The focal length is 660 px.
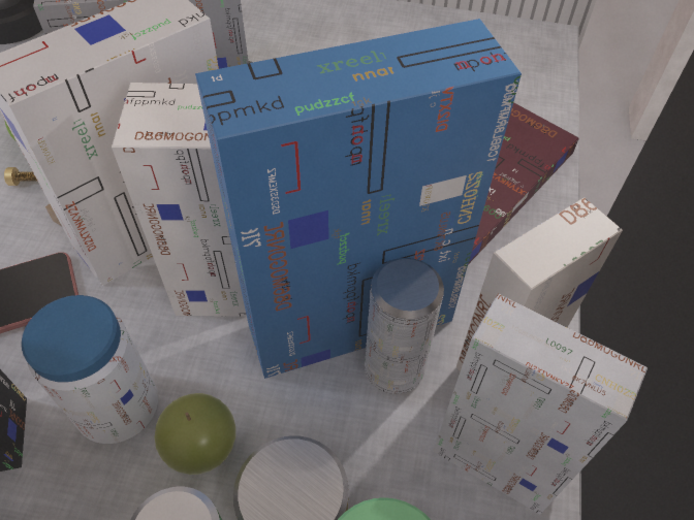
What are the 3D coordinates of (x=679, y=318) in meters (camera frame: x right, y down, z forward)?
(0.403, 0.071, 0.792)

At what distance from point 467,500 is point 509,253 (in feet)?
0.683

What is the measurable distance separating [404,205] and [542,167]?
0.310 meters

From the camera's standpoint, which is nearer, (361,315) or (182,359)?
(361,315)

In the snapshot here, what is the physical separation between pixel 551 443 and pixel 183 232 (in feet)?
1.002

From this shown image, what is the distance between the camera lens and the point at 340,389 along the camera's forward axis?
0.572 m

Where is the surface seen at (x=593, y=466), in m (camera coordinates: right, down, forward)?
(0.384, 0.323, 1.022)

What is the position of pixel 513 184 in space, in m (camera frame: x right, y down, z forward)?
(0.173, -0.079, 0.683)

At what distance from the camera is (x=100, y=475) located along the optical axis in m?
0.527

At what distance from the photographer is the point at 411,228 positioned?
469 millimetres

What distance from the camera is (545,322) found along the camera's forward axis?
0.392m

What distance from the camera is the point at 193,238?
1.698 ft

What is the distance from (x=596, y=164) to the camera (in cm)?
162.4

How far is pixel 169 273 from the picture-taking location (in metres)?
0.557

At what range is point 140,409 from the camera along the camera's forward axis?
0.524 m

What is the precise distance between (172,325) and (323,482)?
21.1 centimetres

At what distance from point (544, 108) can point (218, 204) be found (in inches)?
18.48

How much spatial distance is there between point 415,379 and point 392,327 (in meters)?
0.094

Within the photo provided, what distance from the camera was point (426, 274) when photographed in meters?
0.480
